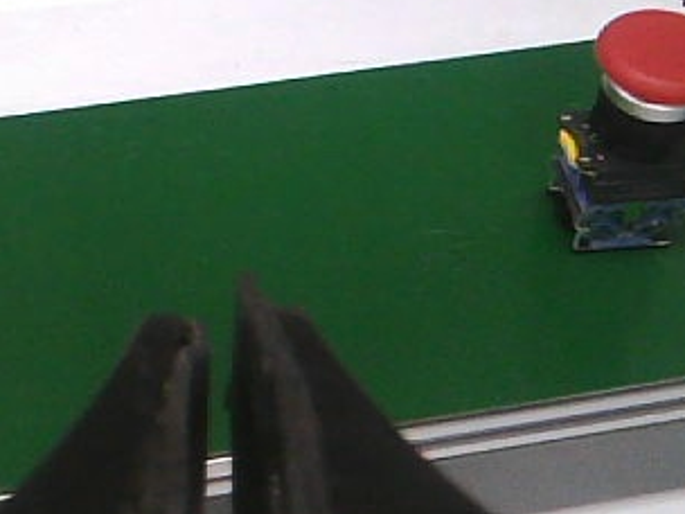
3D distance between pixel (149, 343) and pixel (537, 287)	27 centimetres
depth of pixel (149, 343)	11 centimetres
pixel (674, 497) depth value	40 centimetres
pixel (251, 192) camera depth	38 centimetres
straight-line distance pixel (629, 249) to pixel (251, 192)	13 centimetres
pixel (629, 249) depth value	38 centimetres
